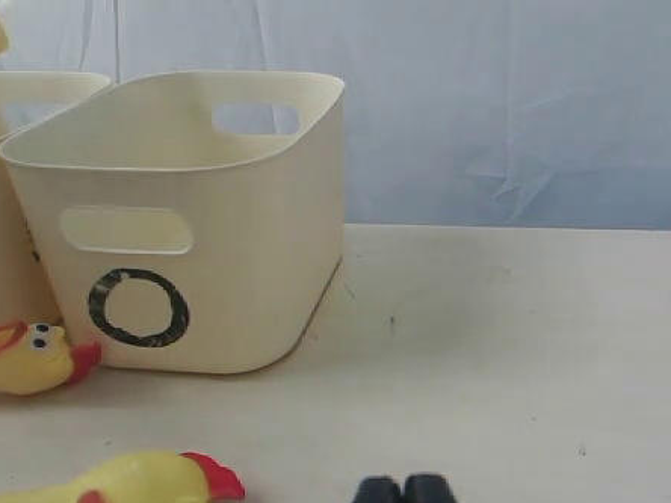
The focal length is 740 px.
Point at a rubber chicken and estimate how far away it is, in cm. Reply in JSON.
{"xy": [17, 358], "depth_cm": 44.7}
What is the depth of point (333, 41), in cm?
74.6
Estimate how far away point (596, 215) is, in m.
0.789
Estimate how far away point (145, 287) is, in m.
0.448
